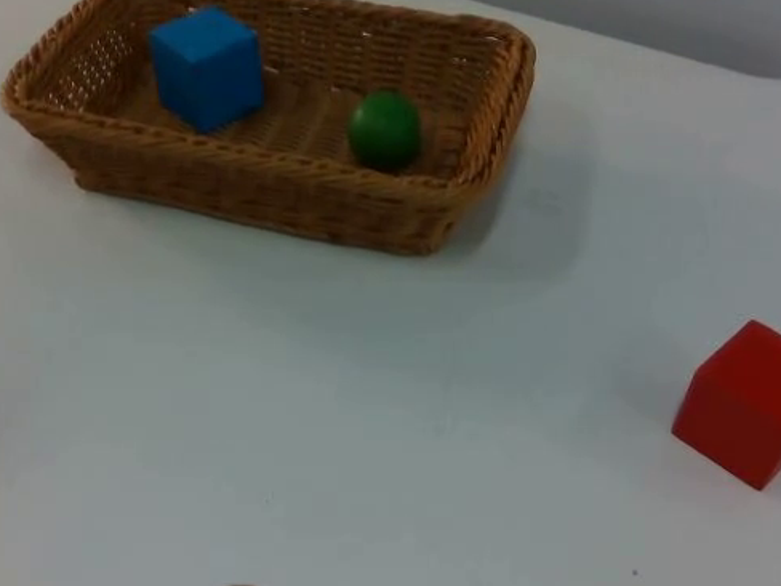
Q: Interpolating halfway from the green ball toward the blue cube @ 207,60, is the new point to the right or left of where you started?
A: left
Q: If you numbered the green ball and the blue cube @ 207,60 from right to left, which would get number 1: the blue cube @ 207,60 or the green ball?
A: the green ball
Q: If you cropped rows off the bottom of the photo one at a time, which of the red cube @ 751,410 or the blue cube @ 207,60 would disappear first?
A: the red cube
